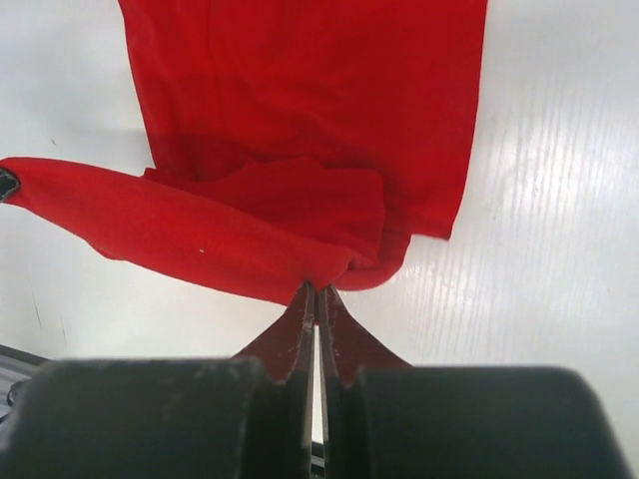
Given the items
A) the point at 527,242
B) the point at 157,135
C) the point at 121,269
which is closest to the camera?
the point at 527,242

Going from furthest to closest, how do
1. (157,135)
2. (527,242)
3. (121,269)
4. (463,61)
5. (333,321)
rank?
1. (121,269)
2. (157,135)
3. (527,242)
4. (463,61)
5. (333,321)

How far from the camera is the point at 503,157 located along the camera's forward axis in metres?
0.272

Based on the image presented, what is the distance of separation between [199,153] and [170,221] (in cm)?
15.3

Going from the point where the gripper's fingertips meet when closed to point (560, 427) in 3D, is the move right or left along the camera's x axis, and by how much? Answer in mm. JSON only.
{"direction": "right", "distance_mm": 21}

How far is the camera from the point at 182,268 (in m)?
0.202

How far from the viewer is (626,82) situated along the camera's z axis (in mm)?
241

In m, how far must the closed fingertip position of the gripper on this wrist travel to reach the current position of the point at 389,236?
0.154

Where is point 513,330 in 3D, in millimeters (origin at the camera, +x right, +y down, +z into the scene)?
(152, 69, 299)

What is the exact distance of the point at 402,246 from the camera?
29.2 centimetres

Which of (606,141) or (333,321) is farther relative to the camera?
(606,141)

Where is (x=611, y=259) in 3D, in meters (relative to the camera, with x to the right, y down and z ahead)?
(0.205, 0.013, 0.269)

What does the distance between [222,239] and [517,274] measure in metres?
0.221

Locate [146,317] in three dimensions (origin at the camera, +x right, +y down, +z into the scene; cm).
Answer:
(-18.0, 8.1, 41.2)

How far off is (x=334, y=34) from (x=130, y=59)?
177 millimetres

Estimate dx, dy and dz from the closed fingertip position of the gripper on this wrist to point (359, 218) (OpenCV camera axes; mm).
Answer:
(32, -34, 129)

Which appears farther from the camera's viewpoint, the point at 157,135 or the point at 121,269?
the point at 121,269

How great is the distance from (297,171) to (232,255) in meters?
0.130

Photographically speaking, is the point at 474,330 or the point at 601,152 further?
the point at 474,330

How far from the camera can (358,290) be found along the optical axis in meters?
0.316

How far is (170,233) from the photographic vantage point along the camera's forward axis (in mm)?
198

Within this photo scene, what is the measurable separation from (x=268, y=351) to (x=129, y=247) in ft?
0.523

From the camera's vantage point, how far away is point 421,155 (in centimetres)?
26.8

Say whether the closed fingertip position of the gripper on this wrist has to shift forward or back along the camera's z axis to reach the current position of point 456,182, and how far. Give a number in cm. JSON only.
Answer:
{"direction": "forward", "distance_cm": 11.9}

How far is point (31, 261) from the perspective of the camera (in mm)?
452

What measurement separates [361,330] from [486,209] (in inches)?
8.80

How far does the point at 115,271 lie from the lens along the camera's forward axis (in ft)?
1.343
